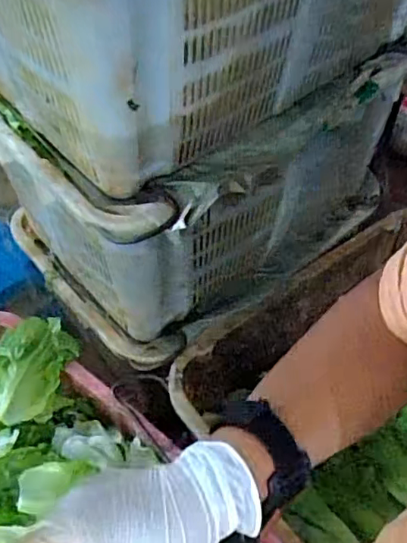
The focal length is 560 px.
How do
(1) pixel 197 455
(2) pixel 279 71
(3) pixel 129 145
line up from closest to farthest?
1. (1) pixel 197 455
2. (3) pixel 129 145
3. (2) pixel 279 71

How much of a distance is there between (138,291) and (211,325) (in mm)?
196

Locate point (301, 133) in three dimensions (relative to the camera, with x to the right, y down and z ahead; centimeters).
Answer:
(13.3, -18.7, 76.8)

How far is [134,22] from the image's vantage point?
0.51 metres

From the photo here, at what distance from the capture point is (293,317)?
104.1cm

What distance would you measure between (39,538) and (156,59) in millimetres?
451

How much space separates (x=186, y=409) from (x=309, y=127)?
18.70 inches

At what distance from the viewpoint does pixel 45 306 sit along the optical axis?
1.33 metres

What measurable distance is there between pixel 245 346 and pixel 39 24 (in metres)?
0.66

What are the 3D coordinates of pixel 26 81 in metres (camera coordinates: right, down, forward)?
(-0.199, -0.213, 0.638)

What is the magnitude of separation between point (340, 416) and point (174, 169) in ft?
1.43

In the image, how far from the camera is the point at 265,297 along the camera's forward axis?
99.5 centimetres

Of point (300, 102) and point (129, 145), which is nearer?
point (129, 145)

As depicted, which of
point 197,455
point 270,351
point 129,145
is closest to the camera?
point 197,455

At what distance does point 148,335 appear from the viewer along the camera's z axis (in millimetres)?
935

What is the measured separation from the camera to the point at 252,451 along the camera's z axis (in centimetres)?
32.7

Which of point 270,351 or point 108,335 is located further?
point 270,351

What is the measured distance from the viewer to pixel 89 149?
65.3 centimetres

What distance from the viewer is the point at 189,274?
85.4 cm

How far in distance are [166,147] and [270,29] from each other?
177 mm

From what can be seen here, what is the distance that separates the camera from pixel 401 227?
43.96 inches

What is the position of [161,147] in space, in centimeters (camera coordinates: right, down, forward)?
(-5.0, -15.0, 68.5)
